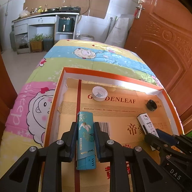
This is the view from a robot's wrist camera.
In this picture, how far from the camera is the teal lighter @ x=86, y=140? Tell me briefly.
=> I'd estimate 10.0 centimeters.
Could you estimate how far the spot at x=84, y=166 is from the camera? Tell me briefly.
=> The camera is 8.1 centimeters from the spot at x=84, y=166.
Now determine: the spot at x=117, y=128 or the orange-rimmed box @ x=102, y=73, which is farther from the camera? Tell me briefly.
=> That's the orange-rimmed box @ x=102, y=73.
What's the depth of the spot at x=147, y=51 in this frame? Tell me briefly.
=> 62.3 centimeters or so.
